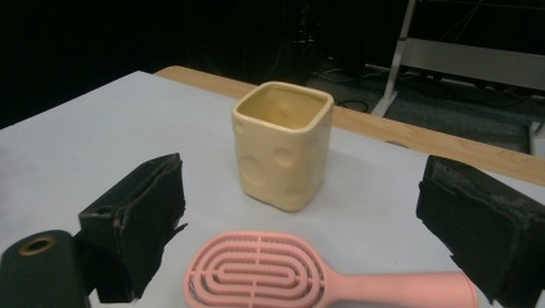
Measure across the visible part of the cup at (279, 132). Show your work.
Actual span ≈ 13.1 cm
Edge pixels: (270, 205), (286, 84)
Apparent span = √((286 − 270)² + (205 − 84)²) = 122 px
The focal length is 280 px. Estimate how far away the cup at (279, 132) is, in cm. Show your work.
Depth = focal length × actual span / apparent span = 280 × 13.1 / 122 = 30.1 cm
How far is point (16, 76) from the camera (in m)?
0.810
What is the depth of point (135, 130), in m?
0.434
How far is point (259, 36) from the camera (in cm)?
151.4
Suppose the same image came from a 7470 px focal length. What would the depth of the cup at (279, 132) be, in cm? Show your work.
Depth = focal length × actual span / apparent span = 7470 × 13.1 / 122 = 802.1 cm
